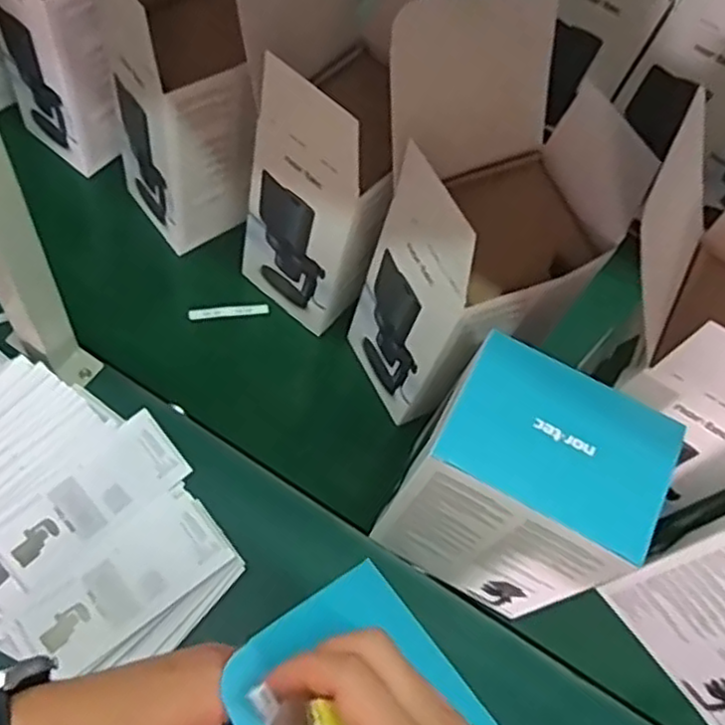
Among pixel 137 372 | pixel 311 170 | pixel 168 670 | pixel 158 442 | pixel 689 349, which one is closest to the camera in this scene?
pixel 168 670

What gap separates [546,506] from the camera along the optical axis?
0.49m

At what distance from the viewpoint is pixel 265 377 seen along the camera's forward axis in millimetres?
787

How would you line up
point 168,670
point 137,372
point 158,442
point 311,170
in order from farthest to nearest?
point 137,372
point 158,442
point 311,170
point 168,670

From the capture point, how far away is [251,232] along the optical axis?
725 millimetres

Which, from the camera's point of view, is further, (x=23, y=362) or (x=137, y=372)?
(x=137, y=372)

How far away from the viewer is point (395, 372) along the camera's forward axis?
2.286 feet

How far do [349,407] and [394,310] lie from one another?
0.20 metres

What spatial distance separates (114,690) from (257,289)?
0.52 metres

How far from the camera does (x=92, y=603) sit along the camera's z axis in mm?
582

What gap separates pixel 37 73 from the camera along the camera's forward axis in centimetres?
74.3

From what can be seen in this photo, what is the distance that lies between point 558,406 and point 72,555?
423 millimetres

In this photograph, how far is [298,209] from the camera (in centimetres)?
64.3

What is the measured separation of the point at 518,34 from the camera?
1.826 feet

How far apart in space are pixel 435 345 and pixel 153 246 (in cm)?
40.9

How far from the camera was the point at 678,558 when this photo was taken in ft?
1.92

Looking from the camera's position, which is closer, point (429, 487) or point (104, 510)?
point (429, 487)

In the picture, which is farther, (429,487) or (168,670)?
(429,487)

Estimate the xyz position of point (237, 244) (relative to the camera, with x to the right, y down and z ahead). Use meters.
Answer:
(-0.142, -0.132, 0.789)

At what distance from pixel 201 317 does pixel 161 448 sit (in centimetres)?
17.4

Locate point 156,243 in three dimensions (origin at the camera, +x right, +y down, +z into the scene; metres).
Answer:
(-0.249, -0.144, 0.839)

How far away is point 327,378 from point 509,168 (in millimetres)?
307

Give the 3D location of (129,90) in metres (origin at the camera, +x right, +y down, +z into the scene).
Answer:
(-0.216, -0.252, 0.645)
